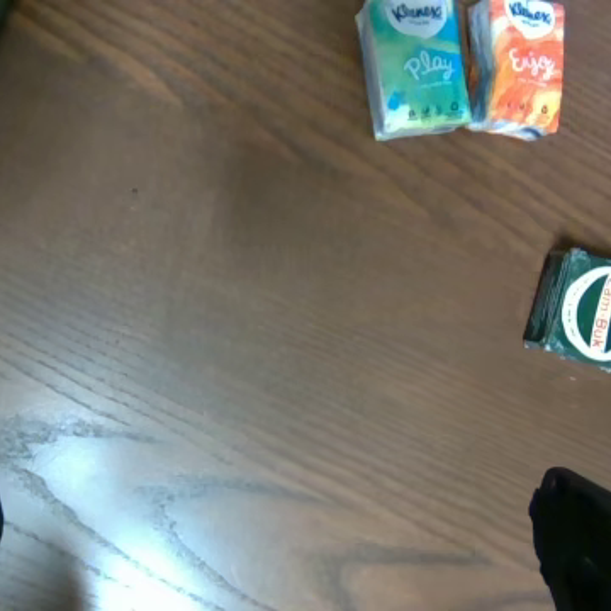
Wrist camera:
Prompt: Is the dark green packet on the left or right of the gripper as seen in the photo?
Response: right

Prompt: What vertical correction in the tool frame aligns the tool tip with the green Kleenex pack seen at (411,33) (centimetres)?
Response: up 7.5 centimeters

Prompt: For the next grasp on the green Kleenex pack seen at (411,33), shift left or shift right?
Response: right

